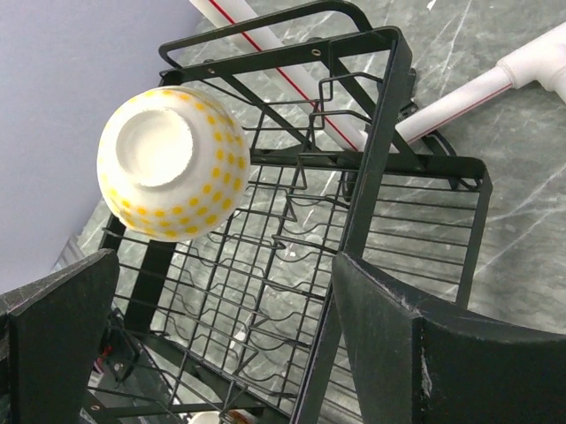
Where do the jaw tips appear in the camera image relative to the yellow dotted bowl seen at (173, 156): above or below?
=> below
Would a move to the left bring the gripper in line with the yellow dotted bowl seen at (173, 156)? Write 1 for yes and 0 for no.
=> 1
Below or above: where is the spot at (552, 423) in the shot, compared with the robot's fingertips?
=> below
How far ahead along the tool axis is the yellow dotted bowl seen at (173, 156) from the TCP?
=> 10.4 cm
